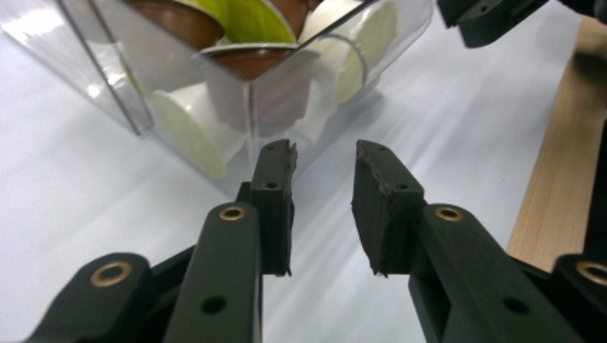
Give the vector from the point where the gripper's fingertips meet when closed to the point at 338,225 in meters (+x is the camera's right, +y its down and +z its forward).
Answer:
(0.010, 0.028, 0.062)

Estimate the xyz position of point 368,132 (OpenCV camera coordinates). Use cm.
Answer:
(4.5, -2.7, 21.5)

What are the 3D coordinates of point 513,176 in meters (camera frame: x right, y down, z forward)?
(0.135, 0.003, 0.198)

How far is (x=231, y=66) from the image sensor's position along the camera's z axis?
0.389ft

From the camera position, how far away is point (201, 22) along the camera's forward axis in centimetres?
14.8

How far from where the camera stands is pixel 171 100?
14.1 cm

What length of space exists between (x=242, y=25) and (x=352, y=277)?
138mm

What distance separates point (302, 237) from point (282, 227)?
3.72 inches

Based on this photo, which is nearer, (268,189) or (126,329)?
(126,329)

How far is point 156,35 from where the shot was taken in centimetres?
10.9

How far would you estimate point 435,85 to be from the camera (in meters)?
0.247

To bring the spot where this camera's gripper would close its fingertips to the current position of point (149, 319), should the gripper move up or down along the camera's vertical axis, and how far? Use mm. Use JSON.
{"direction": "down", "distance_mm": 24}

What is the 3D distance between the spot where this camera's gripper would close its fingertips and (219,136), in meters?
0.059

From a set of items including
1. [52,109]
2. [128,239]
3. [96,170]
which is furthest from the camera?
[52,109]

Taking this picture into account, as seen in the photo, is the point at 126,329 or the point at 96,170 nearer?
the point at 126,329

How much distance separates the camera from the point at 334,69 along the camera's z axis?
0.420ft

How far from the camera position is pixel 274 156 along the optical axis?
0.093 m

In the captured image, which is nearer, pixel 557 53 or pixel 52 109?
pixel 52 109

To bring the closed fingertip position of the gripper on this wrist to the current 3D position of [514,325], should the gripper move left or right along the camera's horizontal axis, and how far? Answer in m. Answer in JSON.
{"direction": "right", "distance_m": 0.019}

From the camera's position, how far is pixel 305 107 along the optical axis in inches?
5.12

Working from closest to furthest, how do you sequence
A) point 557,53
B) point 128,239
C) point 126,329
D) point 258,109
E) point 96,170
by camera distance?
point 126,329, point 258,109, point 128,239, point 96,170, point 557,53

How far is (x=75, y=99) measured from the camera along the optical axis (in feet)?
0.724

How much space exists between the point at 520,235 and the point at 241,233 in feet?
0.581

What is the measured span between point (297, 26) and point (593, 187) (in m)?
0.208

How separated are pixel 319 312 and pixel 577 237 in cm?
15.3

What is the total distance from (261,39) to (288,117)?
2.10 inches

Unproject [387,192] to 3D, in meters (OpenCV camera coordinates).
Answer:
(0.019, 0.005, 0.072)
